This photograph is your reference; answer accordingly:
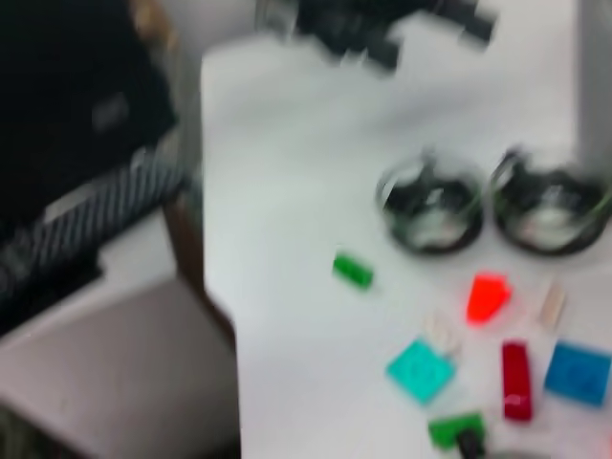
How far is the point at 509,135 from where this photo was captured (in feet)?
1.715

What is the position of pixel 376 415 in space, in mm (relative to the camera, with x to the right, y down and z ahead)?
(41, 115, 367)

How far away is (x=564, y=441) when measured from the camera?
0.328 m

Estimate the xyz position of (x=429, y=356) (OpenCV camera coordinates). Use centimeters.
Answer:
(7.7, 8.1, 37.9)

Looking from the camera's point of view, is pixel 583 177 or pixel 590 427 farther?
pixel 583 177

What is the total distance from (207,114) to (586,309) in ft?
1.547

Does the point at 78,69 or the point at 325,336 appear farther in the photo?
the point at 78,69

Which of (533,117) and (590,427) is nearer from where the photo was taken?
(590,427)

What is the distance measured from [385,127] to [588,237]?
237 millimetres

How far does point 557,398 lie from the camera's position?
346mm

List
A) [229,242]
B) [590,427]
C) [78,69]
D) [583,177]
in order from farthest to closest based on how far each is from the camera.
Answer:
[78,69] > [229,242] > [583,177] > [590,427]

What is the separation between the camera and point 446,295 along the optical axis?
41.8cm

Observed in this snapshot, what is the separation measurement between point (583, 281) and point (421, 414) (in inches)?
5.79

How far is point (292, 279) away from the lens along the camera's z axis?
46.6 cm

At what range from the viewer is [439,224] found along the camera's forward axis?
437 millimetres

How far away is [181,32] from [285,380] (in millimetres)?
562

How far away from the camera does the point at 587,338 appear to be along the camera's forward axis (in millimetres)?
369

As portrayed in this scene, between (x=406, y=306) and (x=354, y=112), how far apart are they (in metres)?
0.265

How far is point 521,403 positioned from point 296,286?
0.621ft

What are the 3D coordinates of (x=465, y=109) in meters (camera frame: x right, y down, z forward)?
(0.149, -0.120, 0.565)

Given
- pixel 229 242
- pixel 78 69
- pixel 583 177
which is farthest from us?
pixel 78 69

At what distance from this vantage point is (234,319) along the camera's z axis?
1.485 ft

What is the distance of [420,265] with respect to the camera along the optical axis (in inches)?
17.47
